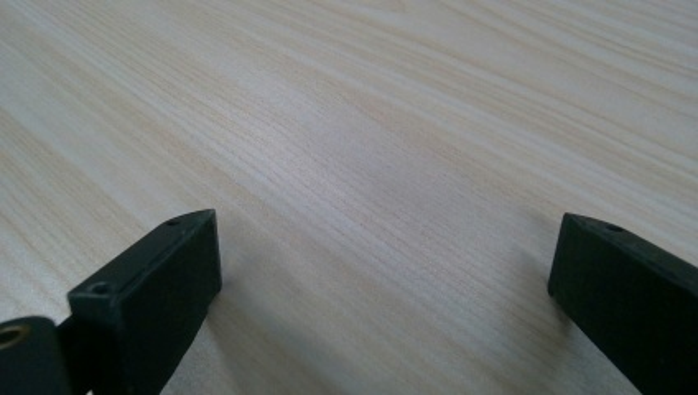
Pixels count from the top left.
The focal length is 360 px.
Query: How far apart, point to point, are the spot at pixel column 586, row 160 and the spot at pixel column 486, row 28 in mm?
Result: 69 millimetres
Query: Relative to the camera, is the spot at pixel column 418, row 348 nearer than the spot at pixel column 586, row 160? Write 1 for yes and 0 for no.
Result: 1
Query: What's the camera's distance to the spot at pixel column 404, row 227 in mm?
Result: 107 millimetres
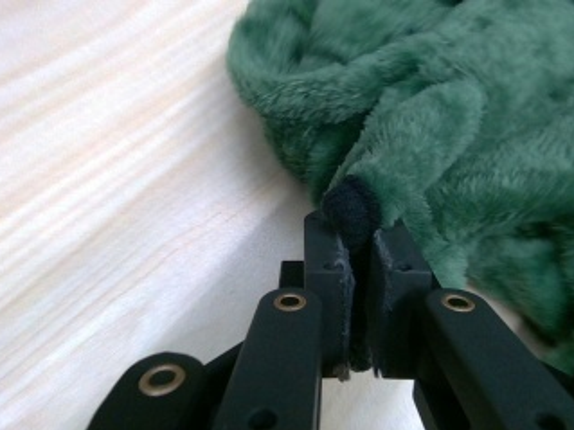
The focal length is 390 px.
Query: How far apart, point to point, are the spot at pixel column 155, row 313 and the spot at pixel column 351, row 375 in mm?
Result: 66 millimetres
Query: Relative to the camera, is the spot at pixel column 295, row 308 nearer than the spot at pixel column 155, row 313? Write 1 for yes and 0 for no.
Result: 1
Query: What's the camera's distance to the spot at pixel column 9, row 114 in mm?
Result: 160 millimetres
